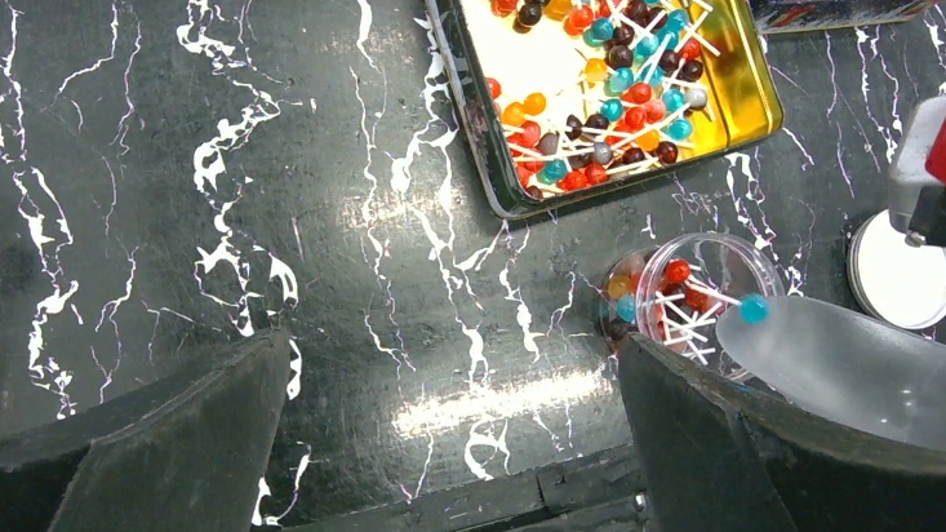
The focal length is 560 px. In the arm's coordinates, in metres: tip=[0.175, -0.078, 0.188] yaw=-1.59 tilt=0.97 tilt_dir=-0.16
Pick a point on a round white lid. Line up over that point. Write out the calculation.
Round white lid: at (906, 276)
Where the gripper would land: (394, 328)
Gap right in the picture: about 0.355 m
Gap up in the picture: about 0.035 m
Picture right, in the arm's axes = (cos(yaw), sin(yaw)) = (cos(-1.59), sin(-1.59)) = (-0.019, -1.000)
Picture up, in the arm's axes = (-sin(yaw), cos(yaw)) = (1.000, -0.019)
Move = gap right * picture right + gap up * picture up = 0.355 * (-0.019, -1.000) + 0.035 * (1.000, -0.019) = (0.028, -0.356) m
New position = tip + move = (0.175, -0.078) + (0.028, -0.356) = (0.203, -0.434) m
Length of the move = sqrt(0.028^2 + (-0.356)^2) = 0.357 m
Lined up already (within 0.02 m)? 0.357 >= 0.02, so no
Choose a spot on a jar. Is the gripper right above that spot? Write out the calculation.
Jar: at (654, 305)
Where the gripper would land: (394, 328)
Gap right in the picture: about 0.140 m
Gap up in the picture: about 0.013 m
Picture right, in the arm's axes = (cos(yaw), sin(yaw)) = (cos(-1.59), sin(-1.59)) = (-0.019, -1.000)
Picture up, in the arm's axes = (-sin(yaw), cos(yaw)) = (1.000, -0.019)
Move = gap right * picture right + gap up * picture up = 0.140 * (-0.019, -1.000) + 0.013 * (1.000, -0.019) = (0.010, -0.140) m
New position = tip + move = (0.175, -0.078) + (0.010, -0.140) = (0.185, -0.218) m
Length of the move = sqrt(0.010^2 + (-0.140)^2) = 0.140 m
Lined up (within 0.02 m)? 0.140 >= 0.02, so no
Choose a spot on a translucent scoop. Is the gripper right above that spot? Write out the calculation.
Translucent scoop: at (875, 378)
Where the gripper would land: (394, 328)
Gap right in the picture: about 0.207 m
Gap up in the picture: about -0.021 m
Picture right, in the arm's axes = (cos(yaw), sin(yaw)) = (cos(-1.59), sin(-1.59)) = (-0.019, -1.000)
Picture up, in the arm's axes = (-sin(yaw), cos(yaw)) = (1.000, -0.019)
Move = gap right * picture right + gap up * picture up = 0.207 * (-0.019, -1.000) + (-0.021) * (1.000, -0.019) = (-0.025, -0.207) m
New position = tip + move = (0.175, -0.078) + (-0.025, -0.207) = (0.150, -0.285) m
Length of the move = sqrt((-0.025)^2 + (-0.207)^2) = 0.209 m
Lined up (within 0.02 m)? 0.209 >= 0.02, so no
